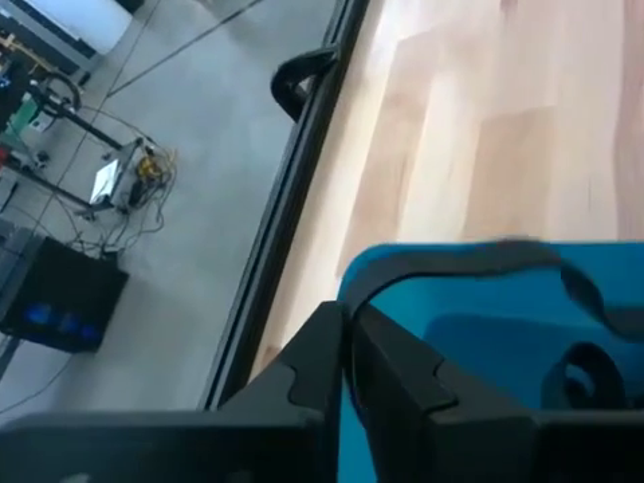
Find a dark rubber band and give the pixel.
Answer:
[463, 258]

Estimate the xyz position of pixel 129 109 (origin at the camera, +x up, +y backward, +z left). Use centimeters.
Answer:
(118.5, -382.7, 172.9)

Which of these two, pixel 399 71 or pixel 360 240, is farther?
pixel 399 71

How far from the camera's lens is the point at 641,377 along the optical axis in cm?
16.9

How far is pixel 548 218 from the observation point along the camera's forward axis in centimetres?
22.9

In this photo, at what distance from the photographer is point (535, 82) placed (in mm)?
273

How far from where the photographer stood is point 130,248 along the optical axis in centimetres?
260.2

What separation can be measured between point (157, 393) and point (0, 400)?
1745 mm

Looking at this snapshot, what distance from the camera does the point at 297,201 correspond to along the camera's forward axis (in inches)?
13.96

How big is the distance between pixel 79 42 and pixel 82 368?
385.0cm

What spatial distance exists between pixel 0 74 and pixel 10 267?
1129 mm

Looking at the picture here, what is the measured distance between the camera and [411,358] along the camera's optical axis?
7.5 centimetres

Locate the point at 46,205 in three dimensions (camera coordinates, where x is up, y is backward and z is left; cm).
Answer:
(30.7, -363.8, 237.8)

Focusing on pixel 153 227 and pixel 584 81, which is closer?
pixel 584 81

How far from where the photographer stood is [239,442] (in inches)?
1.36

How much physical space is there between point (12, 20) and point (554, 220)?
547.9cm

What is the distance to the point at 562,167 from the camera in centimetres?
23.6

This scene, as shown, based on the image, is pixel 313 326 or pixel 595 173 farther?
pixel 595 173
